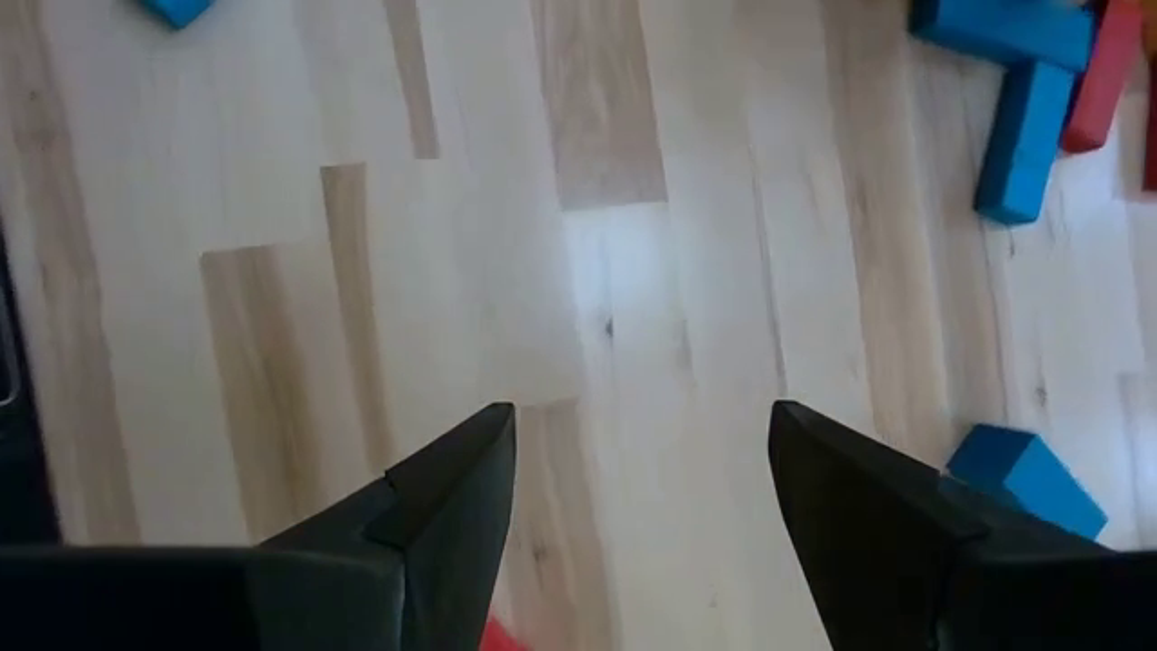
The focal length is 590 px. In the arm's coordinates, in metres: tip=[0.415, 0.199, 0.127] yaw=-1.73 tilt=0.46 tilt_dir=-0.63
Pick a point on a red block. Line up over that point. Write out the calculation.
Red block: pixel (1118, 33)
Spot straight below the gripper: (542, 390)
Offset right in the image: about 0.285 m
Offset up in the image: about 0.174 m
Image right, in the arm's axes = (cos(yaw), sin(yaw)) = (cos(-1.73), sin(-1.73)) = (-0.159, -0.987)
Image up, in the arm's axes = (-sin(yaw), cos(yaw)) = (0.987, -0.159)
Move = offset right * image right + offset up * image up = 0.285 * (-0.159, -0.987) + 0.174 * (0.987, -0.159) = (0.126, -0.309) m
New position = tip + move = (0.415, 0.199) + (0.126, -0.309) = (0.541, -0.110) m
Distance to move = sqrt(0.126^2 + (-0.309)^2) = 0.334 m
Lined up already (within 0.02 m)? 0.334 >= 0.02, so no
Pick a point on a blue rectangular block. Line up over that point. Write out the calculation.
Blue rectangular block: pixel (1038, 84)
Spot straight below the gripper: (542, 390)
Offset right in the image: about 0.236 m
Offset up in the image: about 0.144 m
Image right, in the arm's axes = (cos(yaw), sin(yaw)) = (cos(-1.73), sin(-1.73)) = (-0.159, -0.987)
Image up, in the arm's axes = (-sin(yaw), cos(yaw)) = (0.987, -0.159)
Move = offset right * image right + offset up * image up = 0.236 * (-0.159, -0.987) + 0.144 * (0.987, -0.159) = (0.105, -0.256) m
New position = tip + move = (0.415, 0.199) + (0.105, -0.256) = (0.520, -0.057) m
Distance to move = sqrt(0.105^2 + (-0.256)^2) = 0.277 m
Lined up already (within 0.02 m)? 0.277 >= 0.02, so no
